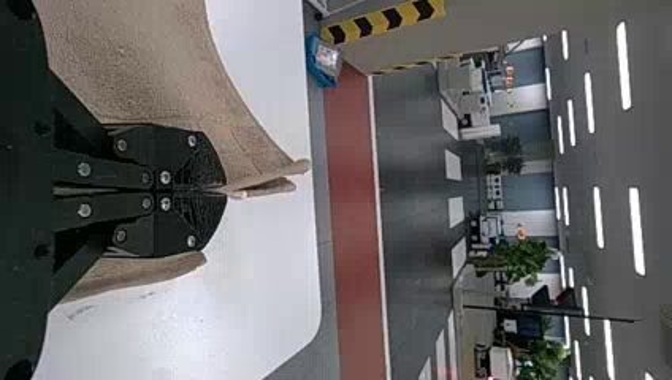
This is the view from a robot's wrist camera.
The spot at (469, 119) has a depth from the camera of 8645 mm.
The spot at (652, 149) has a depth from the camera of 4320 mm.
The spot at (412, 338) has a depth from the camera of 3970 mm.
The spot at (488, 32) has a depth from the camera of 2270 mm.
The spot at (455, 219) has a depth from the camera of 7014 mm.
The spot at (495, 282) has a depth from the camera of 8916 mm.
